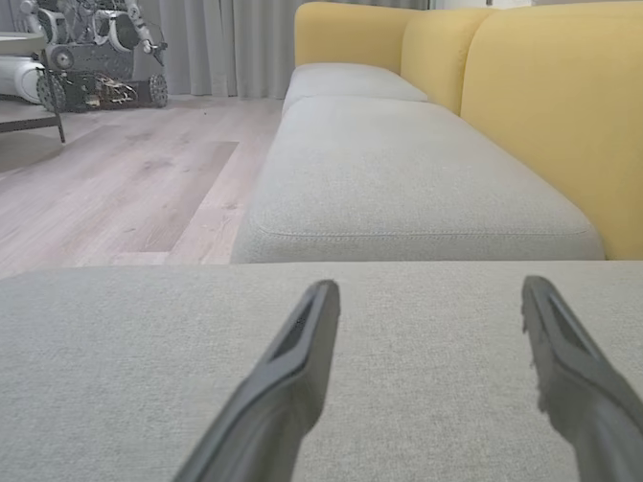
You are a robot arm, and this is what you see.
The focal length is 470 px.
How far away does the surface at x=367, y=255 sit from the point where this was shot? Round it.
64 cm
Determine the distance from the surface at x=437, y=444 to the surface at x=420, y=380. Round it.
5 cm
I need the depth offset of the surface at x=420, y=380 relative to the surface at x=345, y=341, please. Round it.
-5 cm
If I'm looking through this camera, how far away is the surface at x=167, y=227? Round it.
149 cm
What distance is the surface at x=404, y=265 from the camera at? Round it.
49 cm
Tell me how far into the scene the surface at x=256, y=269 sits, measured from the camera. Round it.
48 cm
